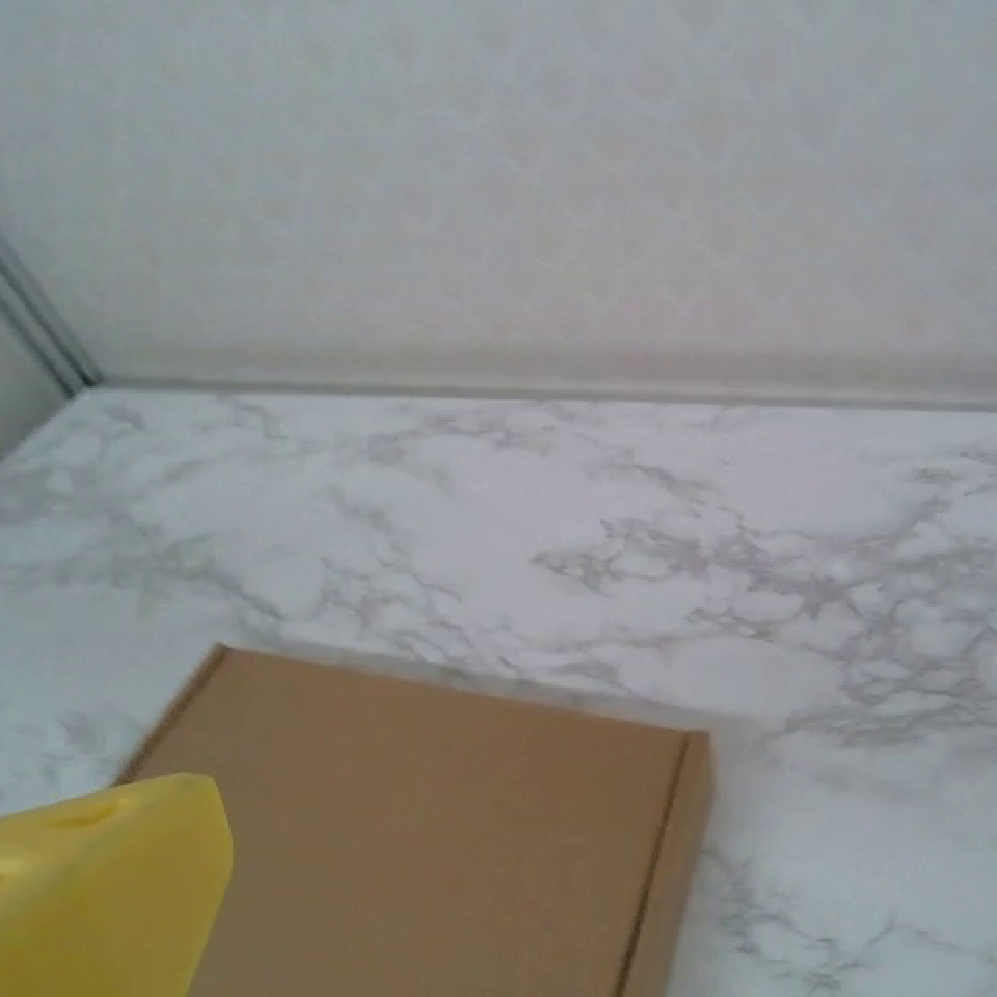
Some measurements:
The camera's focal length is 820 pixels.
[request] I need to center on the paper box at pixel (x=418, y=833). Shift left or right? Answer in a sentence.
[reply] From the hand's current position, the paper box at pixel (x=418, y=833) is to the left.
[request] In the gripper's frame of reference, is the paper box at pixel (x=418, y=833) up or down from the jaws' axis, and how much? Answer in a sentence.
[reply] The up/down move of the end effector in its own frame that lines it up with the paper box at pixel (x=418, y=833) is 8.4 in down.
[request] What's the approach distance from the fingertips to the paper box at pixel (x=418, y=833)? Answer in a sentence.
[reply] Along where the gripper points, the separation between its tips and the paper box at pixel (x=418, y=833) is 7.8 in.
